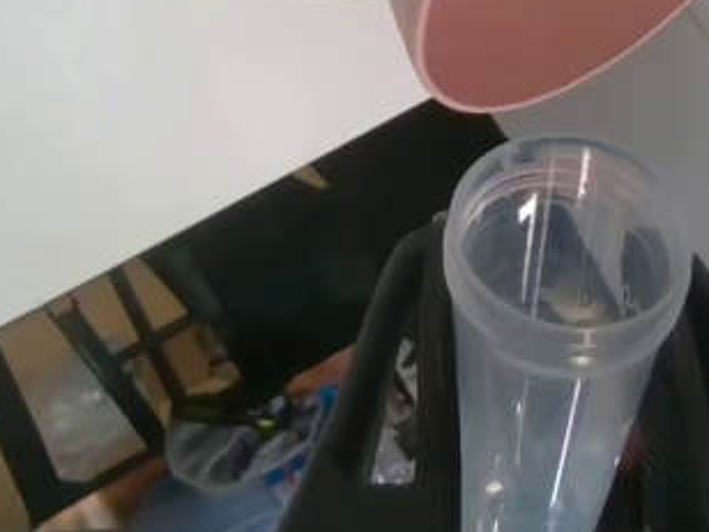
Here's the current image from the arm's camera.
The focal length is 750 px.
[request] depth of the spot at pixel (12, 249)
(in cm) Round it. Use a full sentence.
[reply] The camera sees the spot at pixel (12, 249) at a depth of 35 cm.
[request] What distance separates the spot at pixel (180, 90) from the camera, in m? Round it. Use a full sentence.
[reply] The distance between the lens and the spot at pixel (180, 90) is 0.31 m.
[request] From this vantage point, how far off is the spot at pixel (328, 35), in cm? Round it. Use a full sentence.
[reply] The distance from the camera to the spot at pixel (328, 35) is 32 cm.
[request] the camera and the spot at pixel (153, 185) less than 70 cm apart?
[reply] Yes
